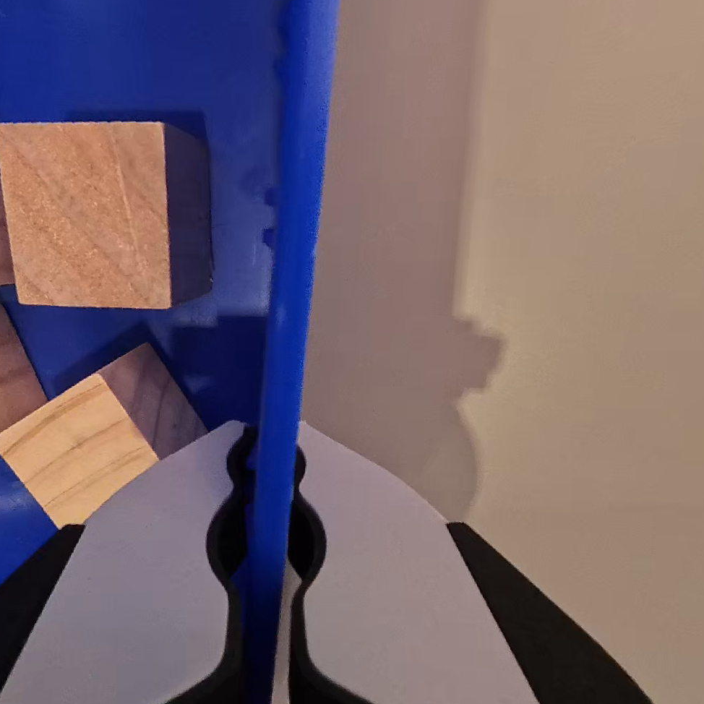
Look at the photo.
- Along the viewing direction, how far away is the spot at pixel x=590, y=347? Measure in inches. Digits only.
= 7.1
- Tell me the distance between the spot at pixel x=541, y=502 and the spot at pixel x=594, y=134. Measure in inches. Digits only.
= 4.1
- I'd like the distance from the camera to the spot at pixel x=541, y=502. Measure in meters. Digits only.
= 0.189
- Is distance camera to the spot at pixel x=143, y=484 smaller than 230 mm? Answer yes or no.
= yes
